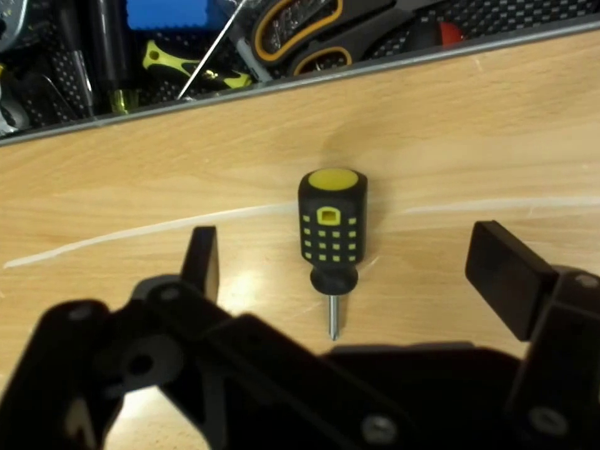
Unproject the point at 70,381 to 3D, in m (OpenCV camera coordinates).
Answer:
(-0.041, 0.028, 0.081)

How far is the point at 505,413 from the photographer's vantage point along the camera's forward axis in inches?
2.95

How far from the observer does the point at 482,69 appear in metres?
0.211

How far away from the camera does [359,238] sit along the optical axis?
0.683 ft

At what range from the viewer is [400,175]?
0.238 meters

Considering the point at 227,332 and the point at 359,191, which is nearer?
the point at 227,332

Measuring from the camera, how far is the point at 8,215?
0.303 m

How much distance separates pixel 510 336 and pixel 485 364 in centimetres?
19.5

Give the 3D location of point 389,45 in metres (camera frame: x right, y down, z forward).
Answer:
(0.059, -0.120, 0.309)

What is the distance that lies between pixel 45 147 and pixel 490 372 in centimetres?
27.6

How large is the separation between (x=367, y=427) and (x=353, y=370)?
1.5 centimetres

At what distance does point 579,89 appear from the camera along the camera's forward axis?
20.7cm

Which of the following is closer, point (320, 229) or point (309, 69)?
point (320, 229)

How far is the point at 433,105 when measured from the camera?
8.69 inches

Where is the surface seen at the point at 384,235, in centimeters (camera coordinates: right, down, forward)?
(4.6, 0.6, 25.3)

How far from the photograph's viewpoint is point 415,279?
0.261 m

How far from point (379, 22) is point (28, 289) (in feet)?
0.998

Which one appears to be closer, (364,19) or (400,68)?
(400,68)

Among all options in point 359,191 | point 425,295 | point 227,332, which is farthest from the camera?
point 425,295

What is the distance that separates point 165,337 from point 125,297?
21.6cm

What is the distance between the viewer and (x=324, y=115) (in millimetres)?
231

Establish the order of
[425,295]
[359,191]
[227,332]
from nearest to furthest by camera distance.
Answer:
[227,332]
[359,191]
[425,295]
